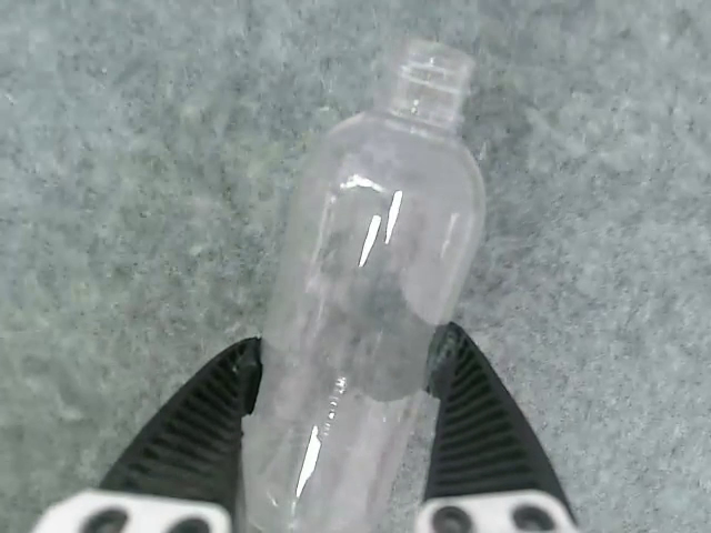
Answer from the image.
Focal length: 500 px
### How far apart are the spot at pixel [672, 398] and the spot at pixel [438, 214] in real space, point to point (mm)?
~149 millimeters

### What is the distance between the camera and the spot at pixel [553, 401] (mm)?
~200 millimeters

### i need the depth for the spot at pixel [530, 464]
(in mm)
~87 millimeters

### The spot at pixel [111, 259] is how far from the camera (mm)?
~143 millimeters

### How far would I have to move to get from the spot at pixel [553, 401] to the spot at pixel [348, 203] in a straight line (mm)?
~121 millimeters

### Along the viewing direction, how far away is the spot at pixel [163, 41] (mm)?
~139 millimeters

